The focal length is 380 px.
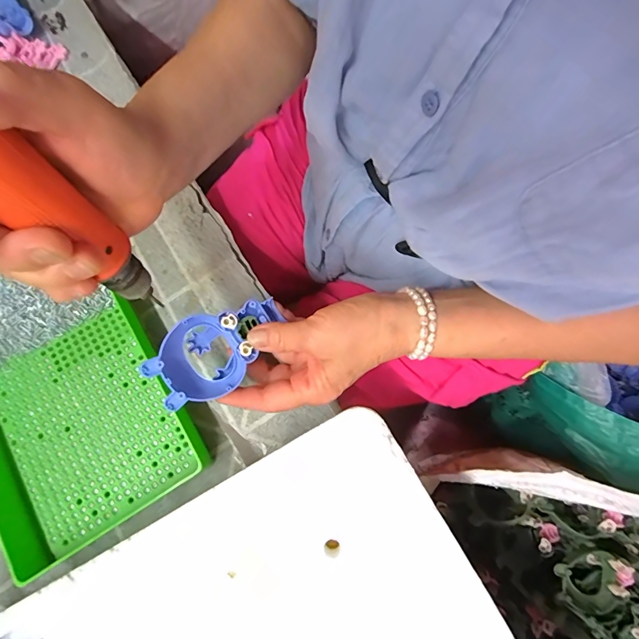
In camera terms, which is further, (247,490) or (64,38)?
(64,38)

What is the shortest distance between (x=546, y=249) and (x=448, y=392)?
0.756ft

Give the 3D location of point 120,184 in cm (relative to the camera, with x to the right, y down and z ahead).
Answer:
(-9.9, -6.7, 19.1)

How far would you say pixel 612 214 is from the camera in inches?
6.20

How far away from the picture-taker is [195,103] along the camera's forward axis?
0.764 feet

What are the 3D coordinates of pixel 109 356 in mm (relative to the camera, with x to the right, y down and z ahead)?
(-181, 32, 332)

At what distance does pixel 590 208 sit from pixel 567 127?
0.038 metres

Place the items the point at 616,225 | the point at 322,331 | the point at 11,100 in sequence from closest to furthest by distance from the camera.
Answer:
the point at 11,100 → the point at 616,225 → the point at 322,331

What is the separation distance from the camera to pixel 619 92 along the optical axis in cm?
15.4

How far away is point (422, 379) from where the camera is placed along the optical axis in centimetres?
37.9

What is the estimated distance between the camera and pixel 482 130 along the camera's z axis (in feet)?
0.629

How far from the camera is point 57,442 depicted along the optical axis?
1.033ft

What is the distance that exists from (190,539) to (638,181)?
31.9 cm

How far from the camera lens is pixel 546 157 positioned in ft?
0.582

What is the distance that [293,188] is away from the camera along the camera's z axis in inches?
15.94

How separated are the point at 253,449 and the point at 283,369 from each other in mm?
71

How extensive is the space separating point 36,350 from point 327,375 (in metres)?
0.259

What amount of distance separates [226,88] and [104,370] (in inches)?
9.54

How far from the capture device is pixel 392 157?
0.795ft

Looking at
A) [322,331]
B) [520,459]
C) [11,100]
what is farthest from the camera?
[520,459]

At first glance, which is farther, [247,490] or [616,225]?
[247,490]

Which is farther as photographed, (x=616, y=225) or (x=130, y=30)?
(x=130, y=30)

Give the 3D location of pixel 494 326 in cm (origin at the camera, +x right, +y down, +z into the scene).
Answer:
(11.6, 0.5, 25.6)
